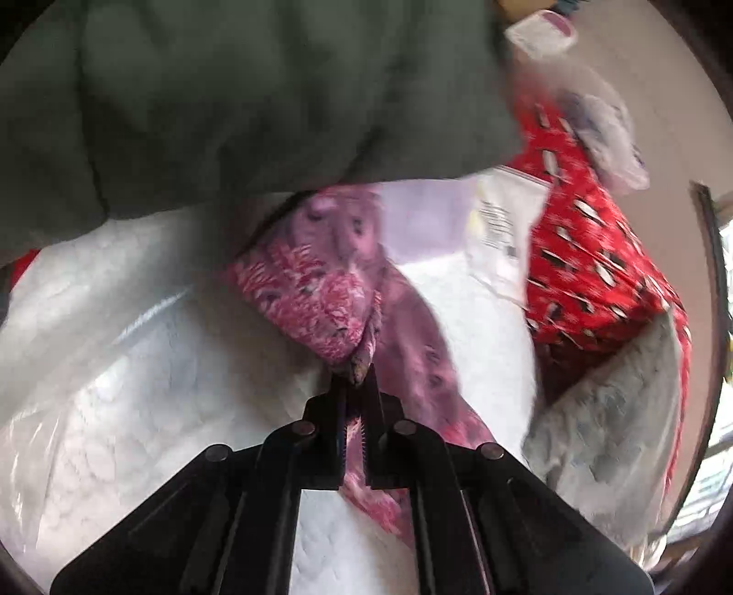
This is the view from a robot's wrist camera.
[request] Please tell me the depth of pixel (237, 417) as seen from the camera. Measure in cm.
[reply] 11.1 centimetres.
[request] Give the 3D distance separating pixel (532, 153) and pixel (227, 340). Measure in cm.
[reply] 40.5 centimetres.
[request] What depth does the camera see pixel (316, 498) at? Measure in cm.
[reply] 11.5 centimetres.
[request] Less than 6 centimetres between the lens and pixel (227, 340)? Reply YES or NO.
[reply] NO.
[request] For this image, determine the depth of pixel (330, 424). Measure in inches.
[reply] 3.2 inches.
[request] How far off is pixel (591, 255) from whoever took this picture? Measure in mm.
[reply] 287 millimetres.
